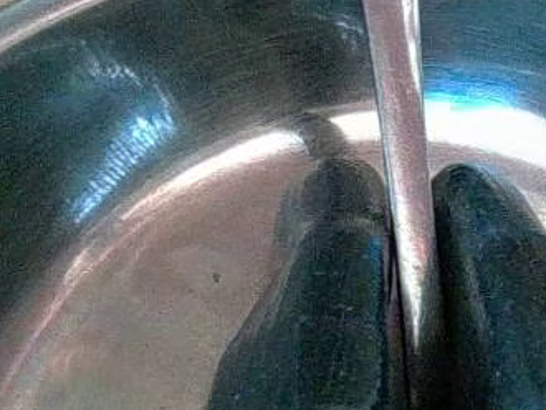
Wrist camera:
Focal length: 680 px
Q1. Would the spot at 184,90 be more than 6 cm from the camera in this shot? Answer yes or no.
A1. yes

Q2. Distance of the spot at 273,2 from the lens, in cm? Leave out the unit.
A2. 12.4

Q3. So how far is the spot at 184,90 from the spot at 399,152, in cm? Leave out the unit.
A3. 4.8

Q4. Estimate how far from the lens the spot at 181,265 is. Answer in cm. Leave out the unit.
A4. 11.5

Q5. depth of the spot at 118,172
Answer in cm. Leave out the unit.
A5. 12.0

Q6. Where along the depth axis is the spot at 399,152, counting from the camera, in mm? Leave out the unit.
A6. 87

